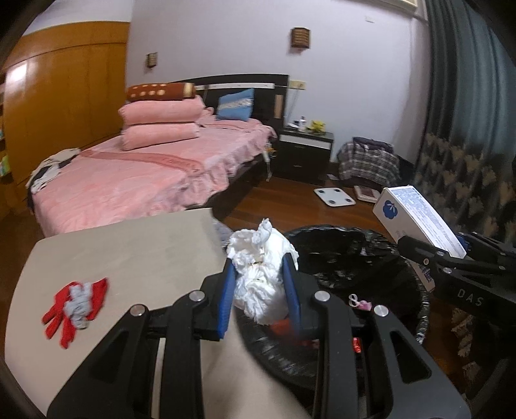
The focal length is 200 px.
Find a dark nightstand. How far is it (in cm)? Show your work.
Pixel: (302, 159)
Edge pixels: (276, 149), (329, 159)
Apparent size = sqrt((329 - 276)^2 + (159 - 149)^2) = 54 px
Physical size ≈ 49.1 cm
Distance from the camera = focal length * physical size / apparent size = 200 * 49.1 / 54 = 181.9 cm
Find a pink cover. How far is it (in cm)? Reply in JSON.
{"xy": [137, 136], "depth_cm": 110.8}
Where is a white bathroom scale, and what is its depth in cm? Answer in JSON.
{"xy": [334, 197], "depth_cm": 162.0}
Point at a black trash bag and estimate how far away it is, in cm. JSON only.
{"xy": [350, 261], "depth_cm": 40.2}
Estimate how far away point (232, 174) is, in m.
1.246
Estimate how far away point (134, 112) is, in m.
1.021
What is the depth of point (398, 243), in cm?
13.7
